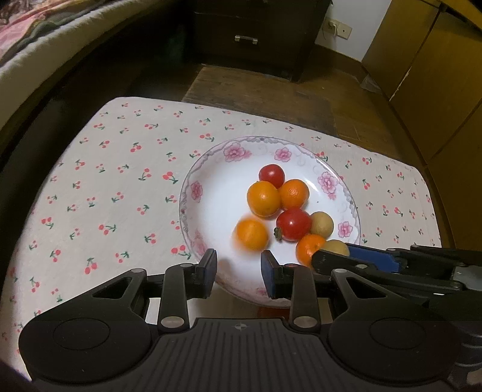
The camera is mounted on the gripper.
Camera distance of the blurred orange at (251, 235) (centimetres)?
~19.3 centimetres
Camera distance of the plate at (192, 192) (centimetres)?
~21.1 centimetres
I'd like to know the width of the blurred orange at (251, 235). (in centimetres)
~3.1 centimetres
